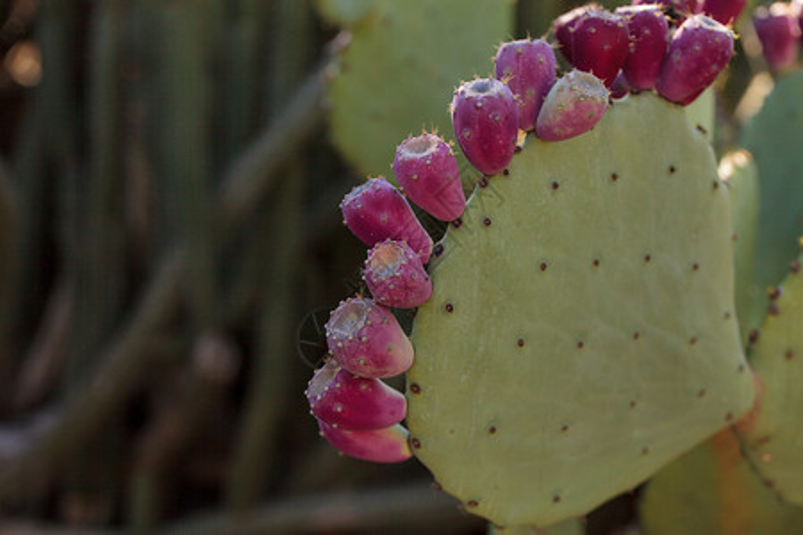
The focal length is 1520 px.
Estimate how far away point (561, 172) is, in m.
0.987
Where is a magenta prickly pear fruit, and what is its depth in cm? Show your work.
Location: (354, 400)
Edges: (307, 387), (404, 414)
Size in pixels = sqrt((404 - 307)^2 + (414 - 387)^2) = 101 px
True size ≈ 6.2 cm
Distance from the camera = focal length * true size / size in pixels = 1520 * 6.2 / 101 = 93.3 cm
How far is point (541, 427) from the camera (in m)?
1.028
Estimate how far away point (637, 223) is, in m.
1.037
